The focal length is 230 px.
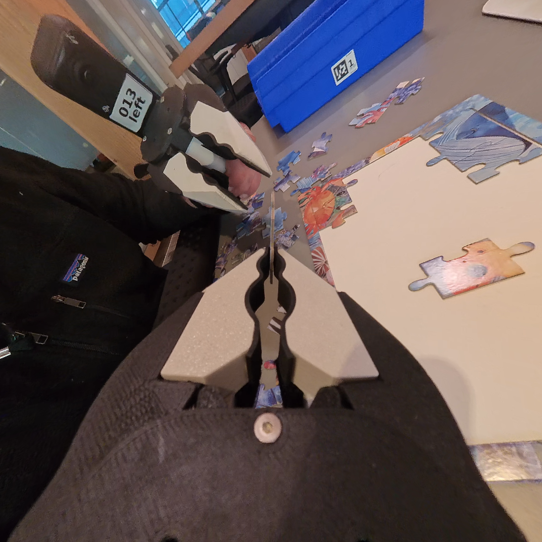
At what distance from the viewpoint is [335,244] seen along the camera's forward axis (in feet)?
0.80

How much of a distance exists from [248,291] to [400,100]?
0.37 m

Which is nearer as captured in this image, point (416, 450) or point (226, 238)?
point (416, 450)

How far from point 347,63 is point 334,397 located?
0.52m

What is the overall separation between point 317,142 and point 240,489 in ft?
1.40

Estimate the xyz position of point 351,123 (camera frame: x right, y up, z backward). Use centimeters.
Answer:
(12.3, 22.6, -34.9)

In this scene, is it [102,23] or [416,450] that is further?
[102,23]

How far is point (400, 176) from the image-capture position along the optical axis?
24.4cm

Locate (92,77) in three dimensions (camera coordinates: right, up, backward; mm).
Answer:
(-136, 148, -174)

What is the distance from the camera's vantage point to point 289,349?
0.234 ft

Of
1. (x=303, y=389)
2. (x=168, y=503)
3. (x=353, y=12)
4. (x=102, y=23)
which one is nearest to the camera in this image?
(x=168, y=503)

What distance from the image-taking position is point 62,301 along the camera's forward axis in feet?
0.89

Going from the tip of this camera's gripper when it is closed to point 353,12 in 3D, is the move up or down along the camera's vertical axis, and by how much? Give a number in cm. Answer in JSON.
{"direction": "up", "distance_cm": 37.1}

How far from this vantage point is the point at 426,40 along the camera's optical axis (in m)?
0.35

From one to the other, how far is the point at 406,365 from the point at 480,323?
0.403 feet

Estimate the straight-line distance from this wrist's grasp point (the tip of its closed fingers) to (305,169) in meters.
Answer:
0.25

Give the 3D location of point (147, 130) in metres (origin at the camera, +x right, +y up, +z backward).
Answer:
(-0.123, 0.140, -0.227)

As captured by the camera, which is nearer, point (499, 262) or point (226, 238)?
point (499, 262)

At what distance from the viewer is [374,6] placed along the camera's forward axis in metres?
0.34

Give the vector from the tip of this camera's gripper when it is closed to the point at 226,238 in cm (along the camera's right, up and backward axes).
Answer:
(-7.4, 3.8, -22.2)

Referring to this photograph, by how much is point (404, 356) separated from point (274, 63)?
675 mm

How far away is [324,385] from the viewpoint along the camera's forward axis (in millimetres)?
65

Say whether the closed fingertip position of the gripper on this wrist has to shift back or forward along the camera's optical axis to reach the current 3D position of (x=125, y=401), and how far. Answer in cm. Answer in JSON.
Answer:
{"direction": "back", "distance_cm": 9.5}

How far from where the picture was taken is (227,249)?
356 millimetres

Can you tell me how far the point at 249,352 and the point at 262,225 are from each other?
282 millimetres

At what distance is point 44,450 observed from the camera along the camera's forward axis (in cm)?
22.6

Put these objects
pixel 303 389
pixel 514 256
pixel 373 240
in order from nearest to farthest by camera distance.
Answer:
pixel 303 389 < pixel 514 256 < pixel 373 240
